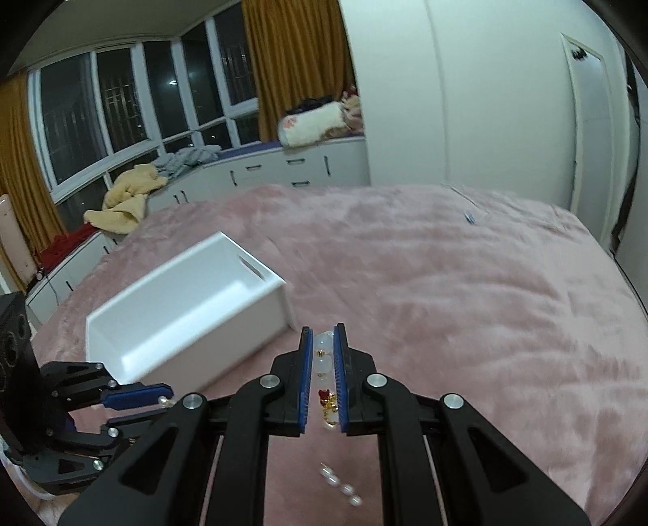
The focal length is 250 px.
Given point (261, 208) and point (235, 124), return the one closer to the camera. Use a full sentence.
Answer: Comparing point (261, 208) and point (235, 124), the smaller distance from the camera belongs to point (261, 208).
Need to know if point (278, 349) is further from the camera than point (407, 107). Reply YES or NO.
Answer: NO
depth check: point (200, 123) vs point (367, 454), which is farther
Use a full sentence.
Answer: Measured from the camera, the farther of point (200, 123) and point (367, 454) is point (200, 123).
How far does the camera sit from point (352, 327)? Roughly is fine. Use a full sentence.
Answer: Point (352, 327) lies at roughly 34cm from the camera.
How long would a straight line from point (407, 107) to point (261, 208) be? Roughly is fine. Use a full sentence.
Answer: Measured in 3D, the distance from point (407, 107) to point (261, 208) is 83cm.
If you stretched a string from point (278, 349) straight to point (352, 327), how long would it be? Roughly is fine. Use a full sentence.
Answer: The distance separating point (278, 349) and point (352, 327) is roughly 11cm.
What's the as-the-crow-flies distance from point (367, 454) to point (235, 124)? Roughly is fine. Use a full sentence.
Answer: The distance from point (367, 454) to point (235, 124) is 274cm.
